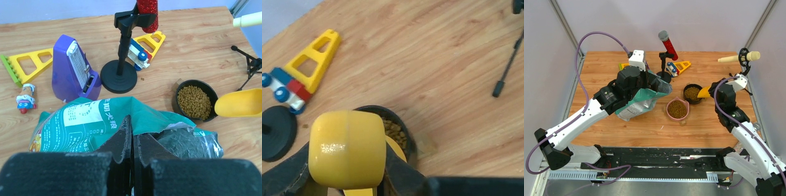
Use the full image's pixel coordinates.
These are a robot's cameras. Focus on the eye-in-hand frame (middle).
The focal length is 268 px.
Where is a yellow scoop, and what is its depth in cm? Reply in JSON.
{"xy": [347, 148], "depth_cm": 8.6}
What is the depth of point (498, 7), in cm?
39.4
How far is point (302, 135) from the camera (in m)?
0.48
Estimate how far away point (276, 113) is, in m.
0.51
